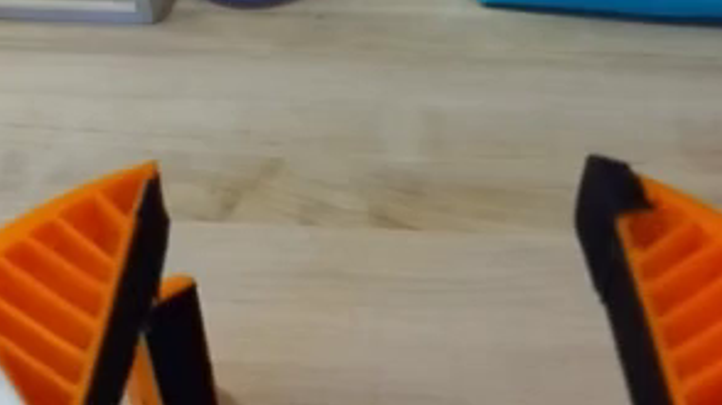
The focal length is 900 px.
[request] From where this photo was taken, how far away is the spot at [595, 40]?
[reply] 51.0 cm
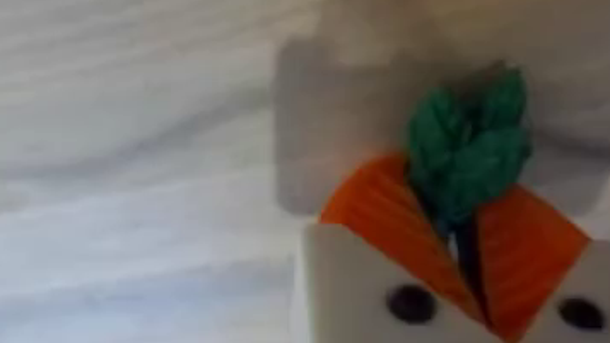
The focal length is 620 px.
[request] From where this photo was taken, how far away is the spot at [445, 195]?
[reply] 18.0 cm
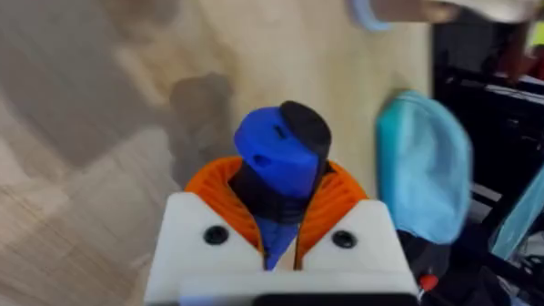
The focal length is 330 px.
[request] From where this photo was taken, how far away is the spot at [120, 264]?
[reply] 22.8 cm
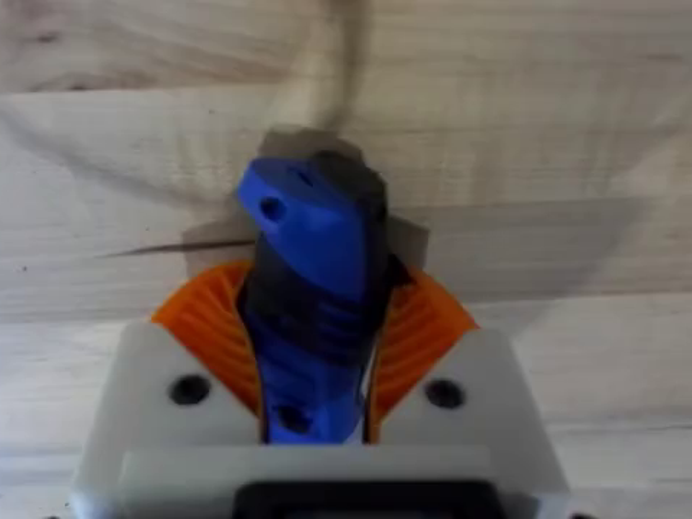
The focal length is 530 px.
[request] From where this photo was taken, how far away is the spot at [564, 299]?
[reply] 21.9 cm
